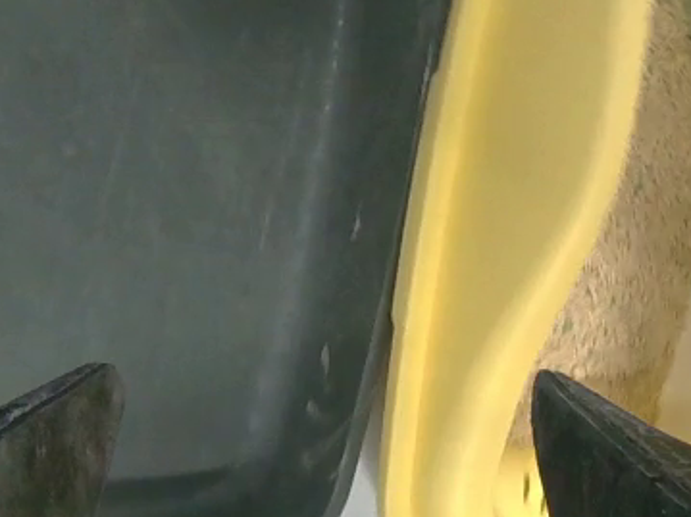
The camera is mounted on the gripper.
Of the spot at (x=614, y=168) and the spot at (x=52, y=491), the more remote from the camera is the spot at (x=614, y=168).
Of the spot at (x=537, y=148) and the spot at (x=393, y=100), the more remote from the camera is the spot at (x=393, y=100).
From where the picture was taken, the spot at (x=599, y=64) is about 257 millimeters away.
